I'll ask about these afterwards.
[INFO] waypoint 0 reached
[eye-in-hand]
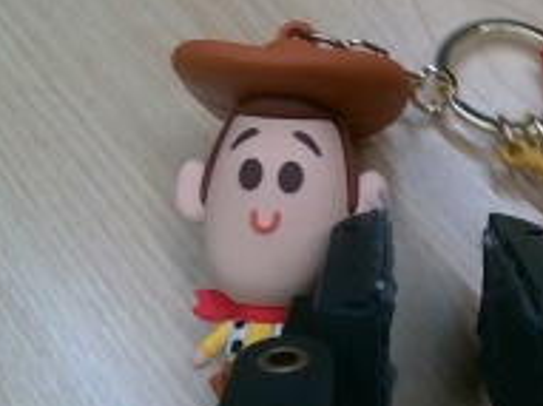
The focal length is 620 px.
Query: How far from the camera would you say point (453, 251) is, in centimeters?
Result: 11.3 cm
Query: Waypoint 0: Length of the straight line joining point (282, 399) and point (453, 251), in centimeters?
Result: 6.2 cm
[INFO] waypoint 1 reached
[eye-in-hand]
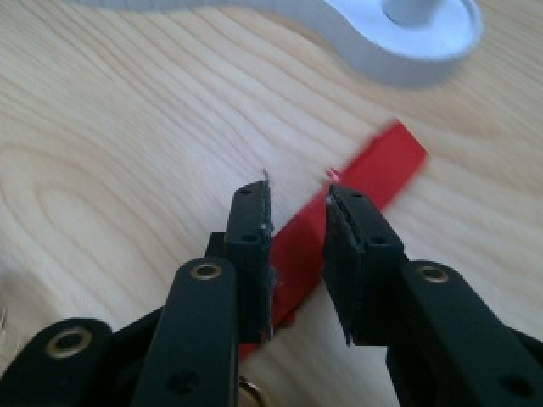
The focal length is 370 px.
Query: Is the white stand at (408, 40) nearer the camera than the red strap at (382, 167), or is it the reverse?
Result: the red strap
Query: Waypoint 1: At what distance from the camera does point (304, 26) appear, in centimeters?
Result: 15.5 cm
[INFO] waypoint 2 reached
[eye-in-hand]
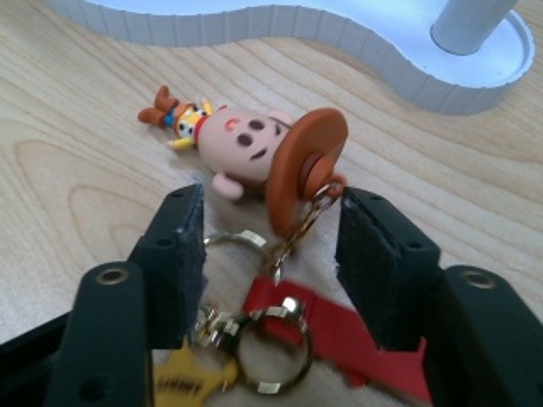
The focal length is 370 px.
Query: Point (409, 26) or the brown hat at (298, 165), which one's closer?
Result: the brown hat at (298, 165)
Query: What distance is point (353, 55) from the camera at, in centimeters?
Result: 15.9 cm
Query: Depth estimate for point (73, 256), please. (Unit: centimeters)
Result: 11.4 cm
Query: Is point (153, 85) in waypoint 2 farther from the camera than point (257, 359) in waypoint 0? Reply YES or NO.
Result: YES
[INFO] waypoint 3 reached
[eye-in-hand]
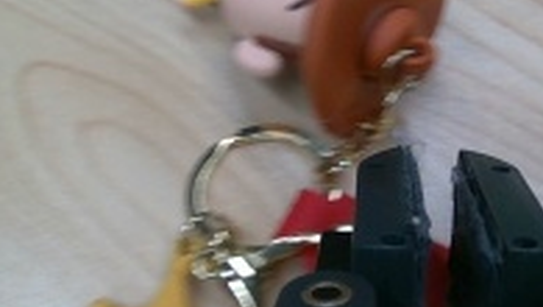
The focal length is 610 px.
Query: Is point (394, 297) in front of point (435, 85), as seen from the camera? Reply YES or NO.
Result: YES
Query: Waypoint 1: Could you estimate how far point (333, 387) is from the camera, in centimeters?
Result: 9.9 cm
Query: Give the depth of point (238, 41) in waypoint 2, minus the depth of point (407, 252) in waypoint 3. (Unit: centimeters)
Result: 8.5 cm
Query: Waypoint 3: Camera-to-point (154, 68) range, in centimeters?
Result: 14.4 cm
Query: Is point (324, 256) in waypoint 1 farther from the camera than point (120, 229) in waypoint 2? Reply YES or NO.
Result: NO
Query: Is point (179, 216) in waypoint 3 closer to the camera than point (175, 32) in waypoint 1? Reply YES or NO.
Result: YES
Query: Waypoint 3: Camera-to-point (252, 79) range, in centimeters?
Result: 13.9 cm
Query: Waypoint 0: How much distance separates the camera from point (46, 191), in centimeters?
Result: 13.6 cm
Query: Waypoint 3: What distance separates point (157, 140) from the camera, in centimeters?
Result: 13.5 cm
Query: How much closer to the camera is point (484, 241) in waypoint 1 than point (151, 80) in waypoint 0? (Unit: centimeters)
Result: 2.2 cm
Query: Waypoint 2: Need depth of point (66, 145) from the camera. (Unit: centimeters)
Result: 13.0 cm
